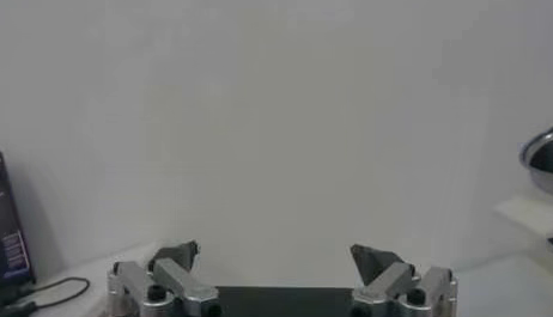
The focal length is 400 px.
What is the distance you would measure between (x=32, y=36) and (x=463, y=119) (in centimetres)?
78.4

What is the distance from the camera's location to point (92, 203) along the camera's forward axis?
0.755 meters

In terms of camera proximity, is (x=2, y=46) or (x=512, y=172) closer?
(x=512, y=172)

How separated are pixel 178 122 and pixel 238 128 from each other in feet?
0.365

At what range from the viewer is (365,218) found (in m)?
0.689

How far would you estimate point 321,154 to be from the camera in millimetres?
683

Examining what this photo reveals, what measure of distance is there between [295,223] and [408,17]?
389 millimetres

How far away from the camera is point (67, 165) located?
750mm

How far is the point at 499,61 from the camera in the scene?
0.626 meters

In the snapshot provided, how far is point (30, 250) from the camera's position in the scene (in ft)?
2.574

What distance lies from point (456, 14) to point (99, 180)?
2.250ft

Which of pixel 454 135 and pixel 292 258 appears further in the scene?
pixel 292 258

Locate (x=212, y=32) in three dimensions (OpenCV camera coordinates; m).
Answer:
(-0.111, -0.217, 0.678)

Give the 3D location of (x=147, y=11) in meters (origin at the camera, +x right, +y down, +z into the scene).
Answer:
(-0.228, -0.260, 0.687)

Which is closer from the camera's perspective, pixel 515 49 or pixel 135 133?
pixel 515 49

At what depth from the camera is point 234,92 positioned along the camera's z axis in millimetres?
687

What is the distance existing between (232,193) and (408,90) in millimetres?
347

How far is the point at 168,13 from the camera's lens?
2.241 feet

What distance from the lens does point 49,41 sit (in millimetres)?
719

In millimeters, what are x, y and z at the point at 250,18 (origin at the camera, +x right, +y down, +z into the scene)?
(-44, -236, 666)

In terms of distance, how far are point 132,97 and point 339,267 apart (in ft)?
1.589
